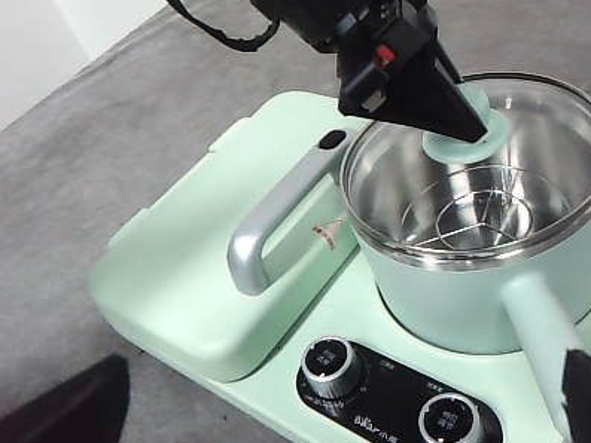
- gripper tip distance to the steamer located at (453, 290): 24.2 cm
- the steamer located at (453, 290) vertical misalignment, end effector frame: down by 9.6 cm
